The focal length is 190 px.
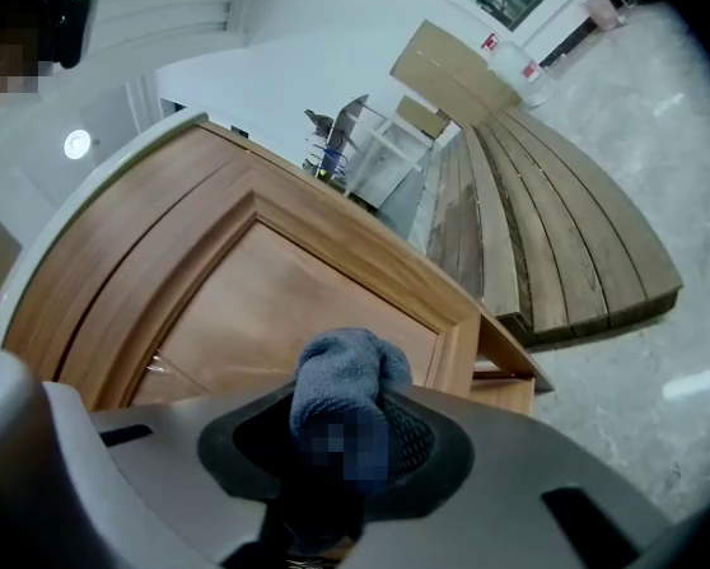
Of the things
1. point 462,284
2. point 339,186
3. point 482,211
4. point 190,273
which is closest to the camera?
point 190,273

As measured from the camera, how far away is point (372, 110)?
1361 millimetres

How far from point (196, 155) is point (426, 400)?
0.23 meters

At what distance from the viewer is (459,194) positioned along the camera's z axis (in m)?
0.80

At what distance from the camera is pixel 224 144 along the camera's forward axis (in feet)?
0.41

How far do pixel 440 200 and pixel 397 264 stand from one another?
1.00 m

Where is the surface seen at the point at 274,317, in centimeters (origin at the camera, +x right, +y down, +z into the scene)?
(-5.0, 2.1, 11.1)

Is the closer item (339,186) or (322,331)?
(322,331)

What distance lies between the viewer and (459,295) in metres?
0.18

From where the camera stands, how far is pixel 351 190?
2.23 m

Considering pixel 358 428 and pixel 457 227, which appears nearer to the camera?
pixel 358 428

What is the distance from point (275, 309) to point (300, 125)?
2733 mm

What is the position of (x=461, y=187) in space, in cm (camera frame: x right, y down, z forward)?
(51.6, -46.2, 81.2)

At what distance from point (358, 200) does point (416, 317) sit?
8.000 feet

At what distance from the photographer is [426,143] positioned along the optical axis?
4.954 feet

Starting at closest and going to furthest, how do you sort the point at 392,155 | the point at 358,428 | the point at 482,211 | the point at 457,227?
the point at 358,428
the point at 482,211
the point at 457,227
the point at 392,155

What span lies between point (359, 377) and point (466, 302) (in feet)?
0.52

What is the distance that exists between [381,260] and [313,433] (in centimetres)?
12.3

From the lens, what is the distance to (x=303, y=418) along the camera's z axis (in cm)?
6.7

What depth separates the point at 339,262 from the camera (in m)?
0.14

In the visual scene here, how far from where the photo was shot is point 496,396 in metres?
0.31

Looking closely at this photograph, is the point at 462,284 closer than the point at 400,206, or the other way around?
the point at 462,284

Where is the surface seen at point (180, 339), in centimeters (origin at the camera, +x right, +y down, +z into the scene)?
(-9.8, 3.1, 8.2)
